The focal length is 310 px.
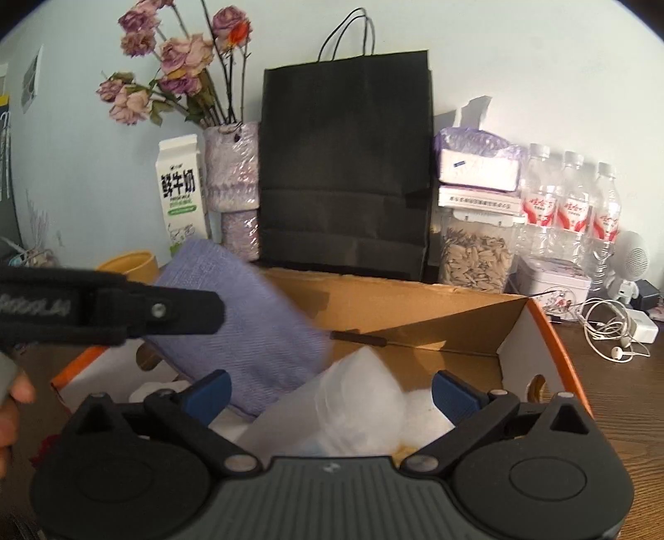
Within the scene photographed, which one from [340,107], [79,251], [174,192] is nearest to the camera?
[340,107]

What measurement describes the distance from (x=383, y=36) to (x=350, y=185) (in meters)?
0.28

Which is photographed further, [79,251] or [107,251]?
[79,251]

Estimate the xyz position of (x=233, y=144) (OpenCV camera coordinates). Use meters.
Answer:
(-0.154, -0.241, 0.421)

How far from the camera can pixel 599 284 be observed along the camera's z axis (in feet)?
1.20

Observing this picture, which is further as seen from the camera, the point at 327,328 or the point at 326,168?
the point at 326,168

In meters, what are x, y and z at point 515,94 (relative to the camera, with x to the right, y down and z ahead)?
(0.280, -0.316, 0.334)

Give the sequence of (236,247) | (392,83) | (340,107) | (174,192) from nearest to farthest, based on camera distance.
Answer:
1. (392,83)
2. (340,107)
3. (174,192)
4. (236,247)

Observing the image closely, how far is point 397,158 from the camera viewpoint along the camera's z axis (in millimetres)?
358

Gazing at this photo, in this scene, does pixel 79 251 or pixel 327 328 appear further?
pixel 79 251

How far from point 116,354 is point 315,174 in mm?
342

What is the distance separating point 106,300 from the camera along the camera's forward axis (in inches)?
3.18

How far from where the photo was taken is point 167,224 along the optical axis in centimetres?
45.8

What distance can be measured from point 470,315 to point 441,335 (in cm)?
3.5

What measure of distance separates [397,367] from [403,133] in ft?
0.92

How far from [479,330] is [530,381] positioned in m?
0.08

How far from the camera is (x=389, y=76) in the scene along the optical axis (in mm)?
313

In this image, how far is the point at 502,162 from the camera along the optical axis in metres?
0.29

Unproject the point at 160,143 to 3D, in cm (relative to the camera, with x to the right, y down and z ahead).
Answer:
(-29.5, -26.8, 42.0)

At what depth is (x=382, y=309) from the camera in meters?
0.29

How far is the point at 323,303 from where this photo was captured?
0.31 m

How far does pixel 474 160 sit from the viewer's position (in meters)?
0.30

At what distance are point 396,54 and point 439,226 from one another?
24.0 cm
